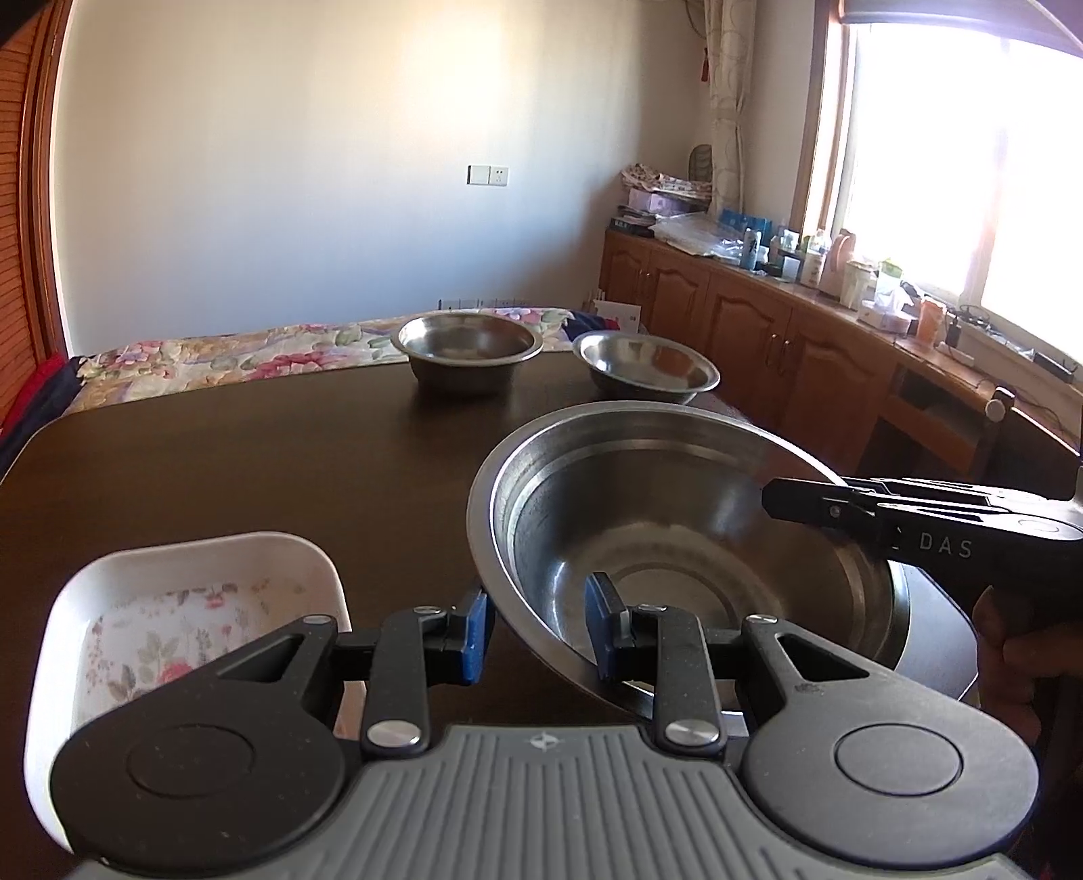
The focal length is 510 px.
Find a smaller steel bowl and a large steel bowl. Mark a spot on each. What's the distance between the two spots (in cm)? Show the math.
Smaller steel bowl: at (614, 353), depth ~ 46.6 cm
Large steel bowl: at (641, 493), depth ~ 23.1 cm
Difference in the image plane ~ 12.4 cm
Depth difference = 46.6 - 23.1 = 23.5 cm
Total distance = sqrt(difference in the image plane**2 + depth difference**2) = sqrt(12.4**2 + 23.5**2) = 26.6 cm
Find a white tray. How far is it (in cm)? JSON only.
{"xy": [137, 619], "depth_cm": 17.1}
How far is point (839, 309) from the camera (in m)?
1.241
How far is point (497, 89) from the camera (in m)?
1.632
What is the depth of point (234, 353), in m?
1.098
